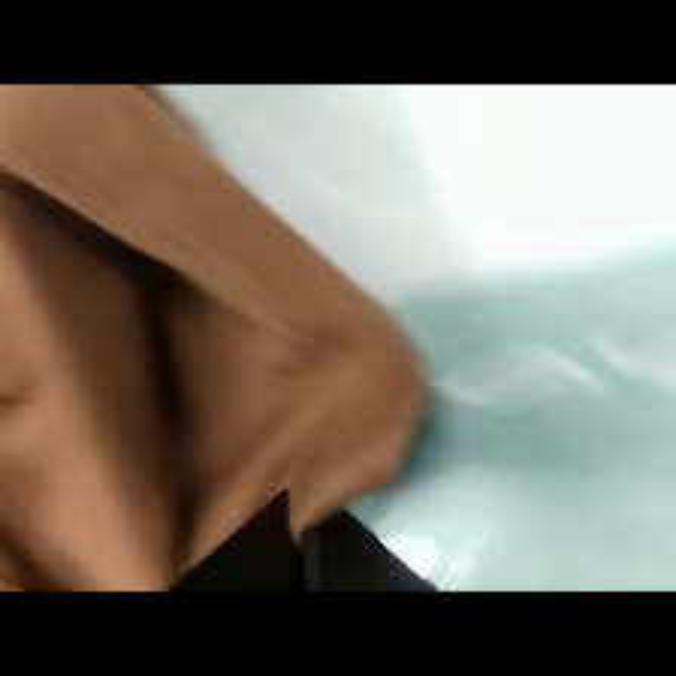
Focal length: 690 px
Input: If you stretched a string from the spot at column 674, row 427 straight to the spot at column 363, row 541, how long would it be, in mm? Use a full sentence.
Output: The distance of the spot at column 674, row 427 from the spot at column 363, row 541 is about 67 mm.
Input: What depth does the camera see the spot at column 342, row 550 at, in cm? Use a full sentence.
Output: The spot at column 342, row 550 sits 14.9 cm from the camera.
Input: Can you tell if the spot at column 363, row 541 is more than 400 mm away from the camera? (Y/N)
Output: N
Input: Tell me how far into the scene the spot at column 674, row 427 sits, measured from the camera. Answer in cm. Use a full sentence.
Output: The spot at column 674, row 427 lies at roughly 13.0 cm from the camera.
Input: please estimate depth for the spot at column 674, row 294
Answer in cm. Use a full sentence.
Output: The estimated depth of the spot at column 674, row 294 from the camera is 12.1 cm.
